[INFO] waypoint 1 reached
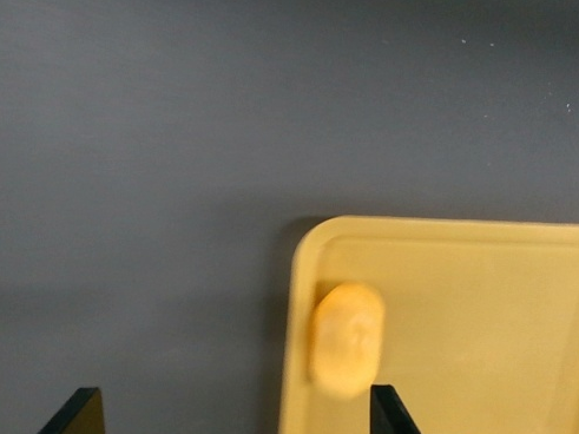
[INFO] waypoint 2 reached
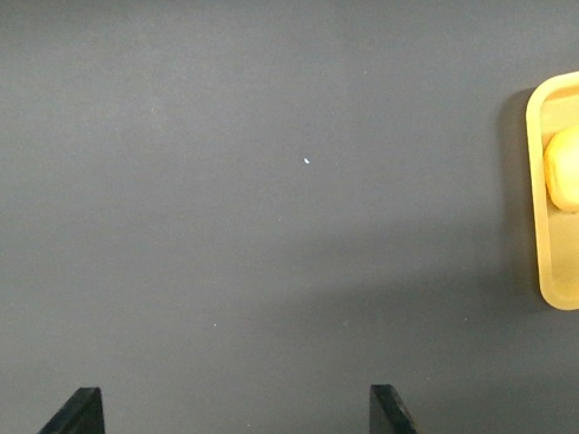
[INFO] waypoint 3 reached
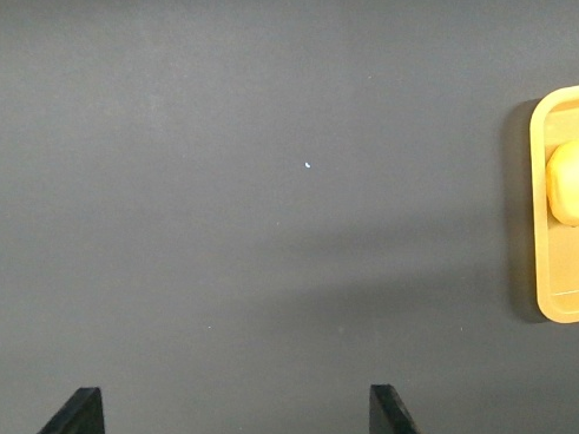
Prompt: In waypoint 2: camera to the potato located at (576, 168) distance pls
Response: 49.2 centimetres

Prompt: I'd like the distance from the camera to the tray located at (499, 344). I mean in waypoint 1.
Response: 41.7 centimetres

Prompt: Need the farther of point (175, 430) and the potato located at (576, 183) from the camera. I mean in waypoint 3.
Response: point (175, 430)

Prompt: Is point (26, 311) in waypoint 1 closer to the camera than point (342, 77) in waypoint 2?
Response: yes

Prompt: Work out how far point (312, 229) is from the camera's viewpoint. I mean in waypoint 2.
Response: 53.8 centimetres

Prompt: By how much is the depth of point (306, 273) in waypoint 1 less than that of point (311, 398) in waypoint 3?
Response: 22.0 centimetres

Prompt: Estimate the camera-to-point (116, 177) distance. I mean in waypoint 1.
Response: 33.7 centimetres

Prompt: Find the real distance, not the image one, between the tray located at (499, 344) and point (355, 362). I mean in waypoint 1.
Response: 16.0 centimetres

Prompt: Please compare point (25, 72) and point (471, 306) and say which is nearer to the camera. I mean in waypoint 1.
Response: point (25, 72)

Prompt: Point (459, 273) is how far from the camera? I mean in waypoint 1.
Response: 39.4 centimetres

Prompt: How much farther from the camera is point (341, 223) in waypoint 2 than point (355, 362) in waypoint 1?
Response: 19.8 centimetres

